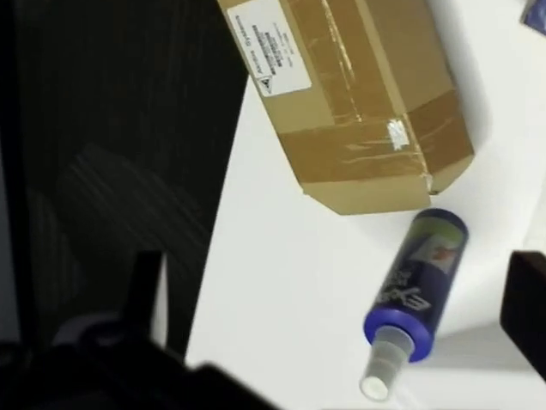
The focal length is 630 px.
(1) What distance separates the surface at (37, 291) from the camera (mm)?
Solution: approximately 2420 millimeters
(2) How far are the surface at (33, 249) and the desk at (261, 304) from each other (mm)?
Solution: approximately 1765 millimeters
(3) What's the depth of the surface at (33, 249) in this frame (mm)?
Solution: approximately 2271 millimeters
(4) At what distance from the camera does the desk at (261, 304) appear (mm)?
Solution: approximately 739 millimeters
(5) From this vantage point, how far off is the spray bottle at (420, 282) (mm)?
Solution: approximately 498 millimeters
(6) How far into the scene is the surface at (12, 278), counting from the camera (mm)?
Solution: approximately 2161 millimeters
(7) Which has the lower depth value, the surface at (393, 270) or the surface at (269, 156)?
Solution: the surface at (393, 270)
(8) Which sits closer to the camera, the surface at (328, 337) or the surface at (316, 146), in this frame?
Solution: the surface at (316, 146)
